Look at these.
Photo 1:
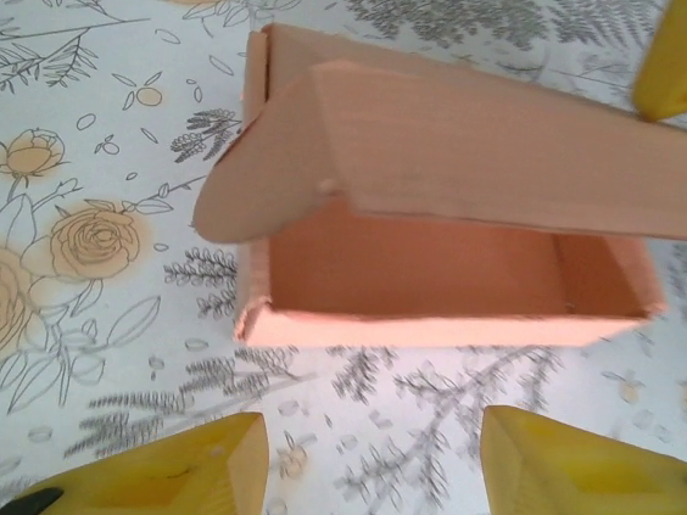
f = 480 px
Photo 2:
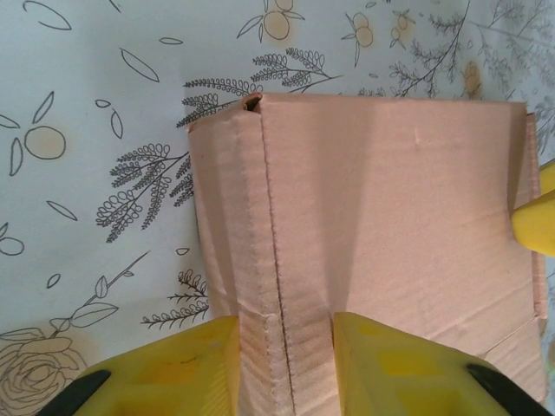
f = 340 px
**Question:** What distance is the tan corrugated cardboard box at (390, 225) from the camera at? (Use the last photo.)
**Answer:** 10.6 centimetres

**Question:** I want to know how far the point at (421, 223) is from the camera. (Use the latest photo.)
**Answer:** 11.5 centimetres

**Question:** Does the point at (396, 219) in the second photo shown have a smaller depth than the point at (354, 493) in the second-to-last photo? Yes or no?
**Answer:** yes

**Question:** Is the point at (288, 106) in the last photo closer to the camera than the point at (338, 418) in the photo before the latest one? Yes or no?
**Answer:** yes

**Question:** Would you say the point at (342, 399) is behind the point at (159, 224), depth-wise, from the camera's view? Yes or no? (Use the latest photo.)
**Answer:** no

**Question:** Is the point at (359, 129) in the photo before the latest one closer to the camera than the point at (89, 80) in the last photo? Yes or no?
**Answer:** yes

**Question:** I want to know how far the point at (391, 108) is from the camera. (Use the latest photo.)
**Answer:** 10.4 centimetres

